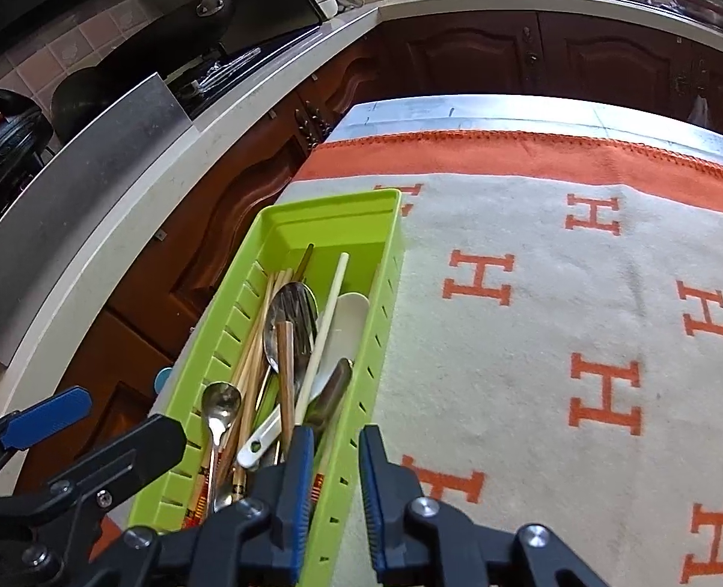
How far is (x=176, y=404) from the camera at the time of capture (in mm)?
192

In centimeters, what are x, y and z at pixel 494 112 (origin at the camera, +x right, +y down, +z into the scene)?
(16.1, -22.0, 38.3)

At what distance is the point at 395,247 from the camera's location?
0.776 ft

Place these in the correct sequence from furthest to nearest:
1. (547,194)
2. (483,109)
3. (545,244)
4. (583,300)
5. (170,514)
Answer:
(483,109) → (547,194) → (545,244) → (583,300) → (170,514)

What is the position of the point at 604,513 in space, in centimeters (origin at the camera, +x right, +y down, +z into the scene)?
(12.3, 10.1, 12.7)

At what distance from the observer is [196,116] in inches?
15.99

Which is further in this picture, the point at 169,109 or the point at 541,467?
the point at 169,109

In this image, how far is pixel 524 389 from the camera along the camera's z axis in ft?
0.600

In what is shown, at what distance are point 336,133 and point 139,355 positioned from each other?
1.166 feet

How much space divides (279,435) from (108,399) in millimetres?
230

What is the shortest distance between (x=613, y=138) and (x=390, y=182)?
0.838 ft

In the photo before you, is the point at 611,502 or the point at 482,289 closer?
the point at 611,502

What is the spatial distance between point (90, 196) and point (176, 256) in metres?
0.118

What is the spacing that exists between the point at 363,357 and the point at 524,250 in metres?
0.146

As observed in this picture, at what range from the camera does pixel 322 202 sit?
271 millimetres

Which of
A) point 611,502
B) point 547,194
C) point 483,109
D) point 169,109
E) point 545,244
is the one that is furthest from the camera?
point 483,109

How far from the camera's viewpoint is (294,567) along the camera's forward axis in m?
0.059

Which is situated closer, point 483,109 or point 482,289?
point 482,289

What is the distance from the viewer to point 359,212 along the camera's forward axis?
26.8 centimetres

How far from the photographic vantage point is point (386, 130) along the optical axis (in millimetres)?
414

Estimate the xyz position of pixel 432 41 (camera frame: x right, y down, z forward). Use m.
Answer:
(0.169, -0.578, 0.682)

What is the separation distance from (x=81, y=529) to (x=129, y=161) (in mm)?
380

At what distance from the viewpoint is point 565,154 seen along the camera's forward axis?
0.970 ft
